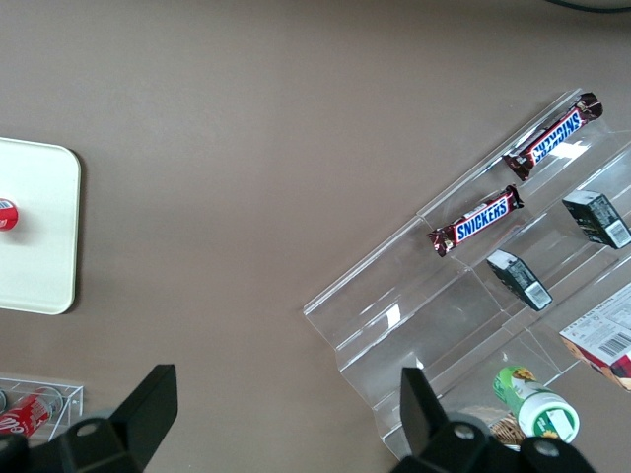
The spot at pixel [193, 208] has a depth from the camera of 59.7 cm.
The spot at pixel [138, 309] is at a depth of 61.8 cm.
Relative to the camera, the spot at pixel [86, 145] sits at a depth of 58.4 cm.
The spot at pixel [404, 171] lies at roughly 58.9 cm from the camera.
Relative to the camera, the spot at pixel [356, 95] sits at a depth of 57.1 cm.
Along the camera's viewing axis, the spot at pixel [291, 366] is 62.7 cm out.
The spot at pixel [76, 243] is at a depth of 60.4 cm.
